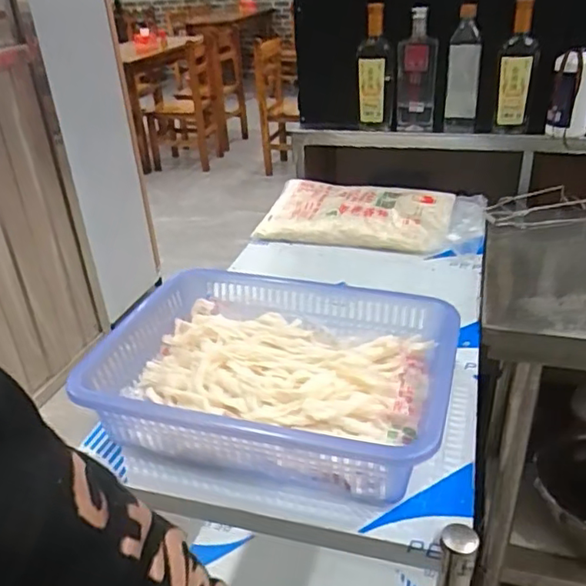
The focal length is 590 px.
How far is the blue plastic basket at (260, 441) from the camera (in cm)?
68.9
